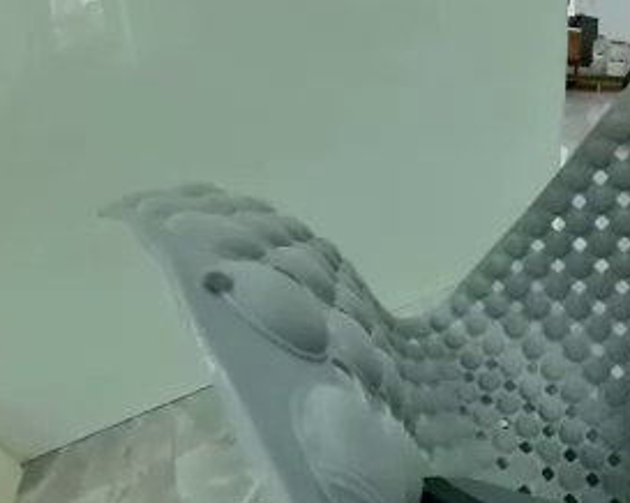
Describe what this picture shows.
A curved grey plastic object with a bumpy, perforated surface, resembling part of a chair, is seen up close in front of a plain wall-like surface and a marble-look floor.
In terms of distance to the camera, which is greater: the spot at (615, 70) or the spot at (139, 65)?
the spot at (615, 70)
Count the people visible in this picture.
There are no people in view.
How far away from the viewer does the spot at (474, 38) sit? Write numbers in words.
thirty-three centimetres
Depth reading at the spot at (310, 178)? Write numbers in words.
thirty-five centimetres
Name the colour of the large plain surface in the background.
Pale green
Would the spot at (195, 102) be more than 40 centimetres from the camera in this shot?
no
